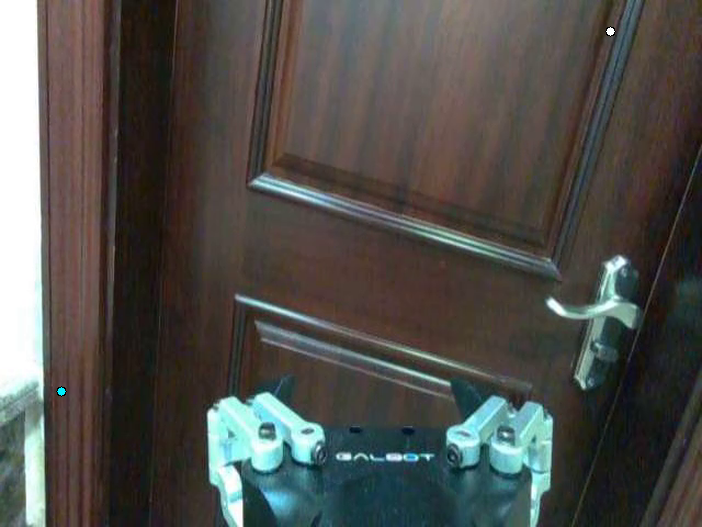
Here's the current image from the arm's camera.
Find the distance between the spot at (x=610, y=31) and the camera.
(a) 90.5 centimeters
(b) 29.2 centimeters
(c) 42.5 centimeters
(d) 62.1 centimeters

c

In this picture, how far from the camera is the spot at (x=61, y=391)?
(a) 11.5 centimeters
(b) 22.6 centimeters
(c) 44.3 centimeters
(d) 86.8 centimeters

c

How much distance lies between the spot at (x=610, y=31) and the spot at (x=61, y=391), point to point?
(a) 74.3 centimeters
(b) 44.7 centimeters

a

